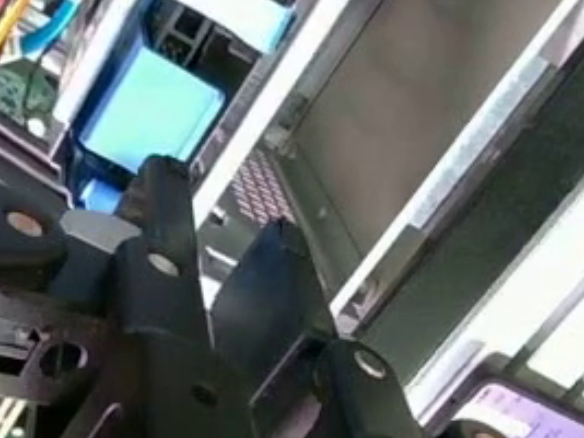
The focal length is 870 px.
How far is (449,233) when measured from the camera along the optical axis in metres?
0.203

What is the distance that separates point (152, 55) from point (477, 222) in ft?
0.266

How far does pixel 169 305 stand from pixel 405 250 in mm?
105

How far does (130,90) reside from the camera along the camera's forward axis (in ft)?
0.628

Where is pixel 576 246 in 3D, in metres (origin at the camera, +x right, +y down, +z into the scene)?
(0.129, 0.014, 0.425)

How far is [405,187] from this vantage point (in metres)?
0.262

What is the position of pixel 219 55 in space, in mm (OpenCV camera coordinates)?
(-17, -36, 196)

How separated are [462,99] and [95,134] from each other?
11.1cm

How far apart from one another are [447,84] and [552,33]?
75 mm

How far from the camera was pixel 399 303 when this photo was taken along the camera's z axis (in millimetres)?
208

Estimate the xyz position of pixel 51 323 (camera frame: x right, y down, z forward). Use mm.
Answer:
(-32, 14, 110)

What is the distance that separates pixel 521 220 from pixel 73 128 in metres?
0.104

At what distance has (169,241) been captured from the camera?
130mm

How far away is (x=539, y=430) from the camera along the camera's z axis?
45.4 cm

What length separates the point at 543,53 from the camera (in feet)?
0.640

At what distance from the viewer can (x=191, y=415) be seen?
0.086 metres

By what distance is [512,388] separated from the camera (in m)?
0.438

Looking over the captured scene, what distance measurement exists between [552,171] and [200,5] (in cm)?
9.1
